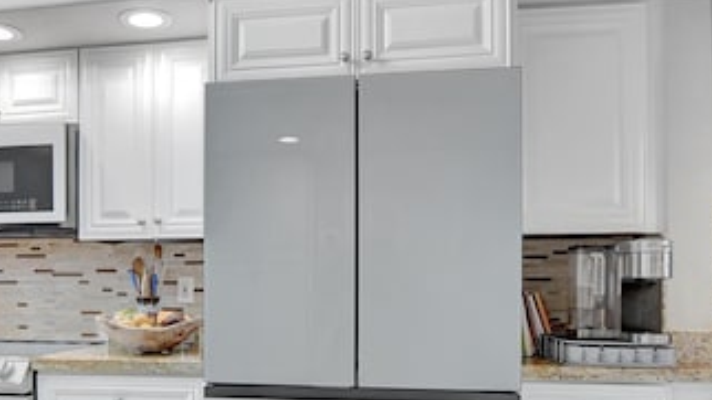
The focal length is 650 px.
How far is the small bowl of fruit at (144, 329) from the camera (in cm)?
242.4
